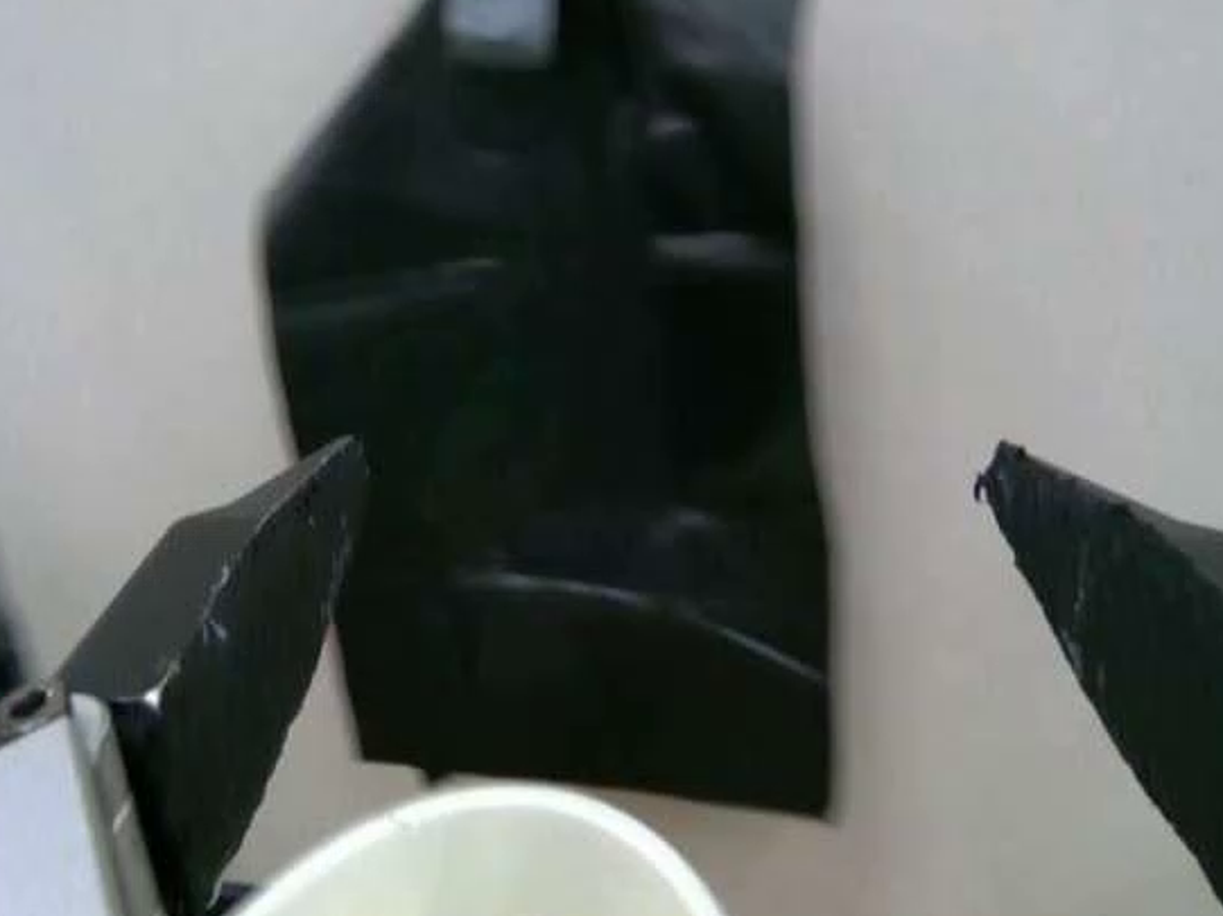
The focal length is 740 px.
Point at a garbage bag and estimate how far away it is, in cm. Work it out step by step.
Position in the image: (534, 272)
Opposite edges: (283, 386), (801, 365)
Apparent size = √((801 - 283)² + (386 - 365)²) = 518 px
Actual size ≈ 28.7 cm
Depth = focal length · actual size / apparent size = 740 · 28.7 / 518 = 41.0 cm
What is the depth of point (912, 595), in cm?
43.0
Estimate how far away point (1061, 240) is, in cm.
36.4
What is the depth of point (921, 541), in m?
0.421
